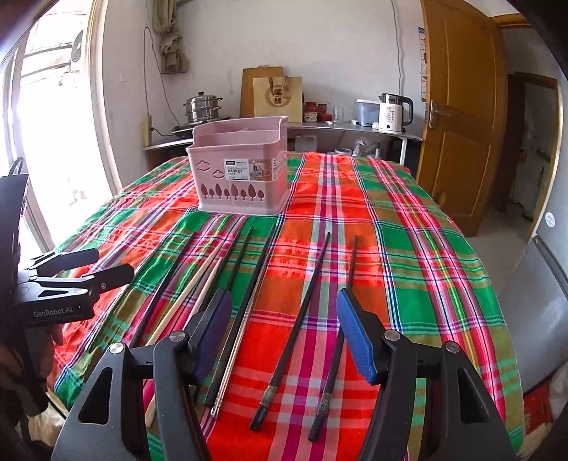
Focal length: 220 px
In the depth comparison of the electric kettle at (394, 112) and the steamer pot at (202, 106), the closer one is the electric kettle.
Looking at the basket at (241, 177) and the surface at (367, 416), what sits nearer the lens is the surface at (367, 416).
Looking through the camera, the surface at (110, 180) is about 110 cm away.
